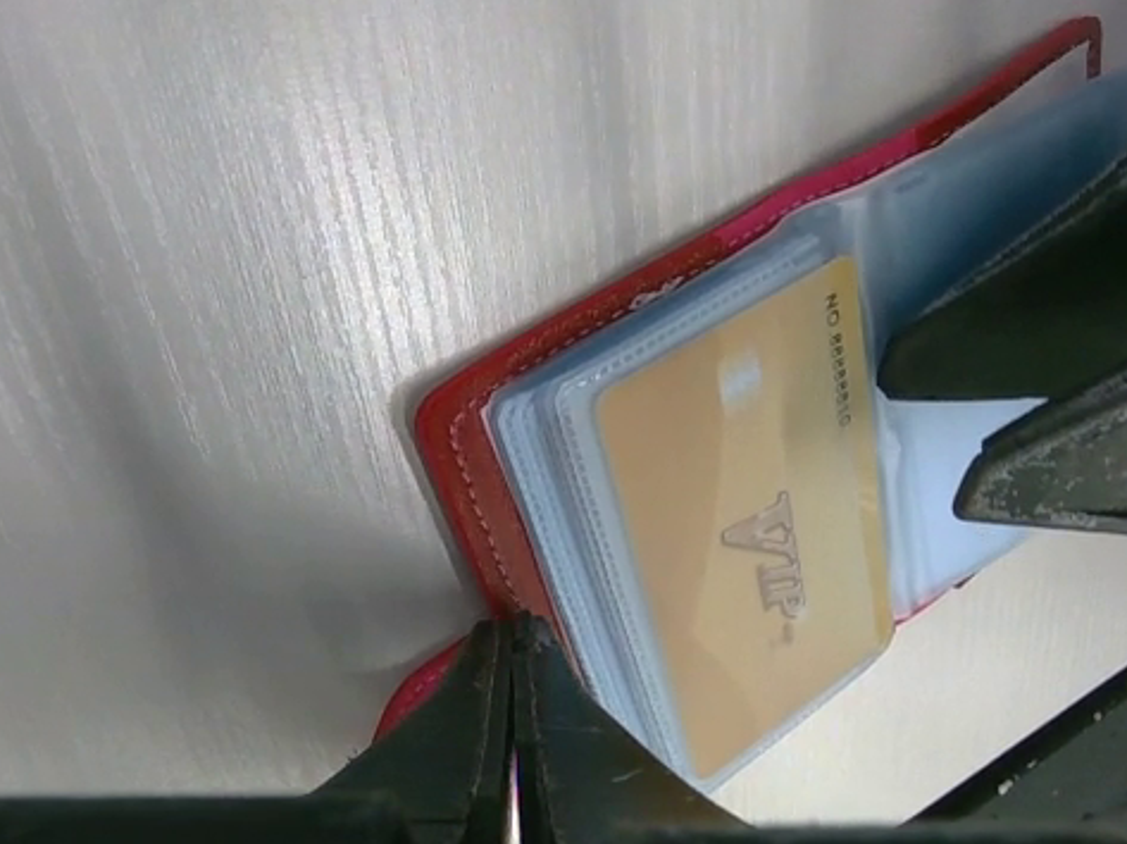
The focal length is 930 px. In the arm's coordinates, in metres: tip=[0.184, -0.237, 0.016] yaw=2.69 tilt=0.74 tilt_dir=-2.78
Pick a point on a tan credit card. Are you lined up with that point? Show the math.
Tan credit card: pixel (742, 437)
Going straight down, the gripper lands at: (492, 625)
Gap right in the image ≈ 0.042 m
Gap up in the image ≈ 0.028 m
Image right, in the arm's axes = (cos(yaw), sin(yaw)) = (cos(2.69), sin(2.69)) = (-0.900, 0.436)
Image up, in the arm's axes = (-sin(yaw), cos(yaw)) = (-0.436, -0.900)
Move = gap right × image right + gap up × image up = 0.042 × (-0.900, 0.436) + 0.028 × (-0.436, -0.900) = (-0.050, -0.007) m
New position = tip + move = (0.184, -0.237) + (-0.050, -0.007) = (0.134, -0.244) m
Distance to move = √((-0.050)² + (-0.007)²) = 0.050 m
Lined up (within 0.02 m)? 0.050 ≥ 0.02, so no
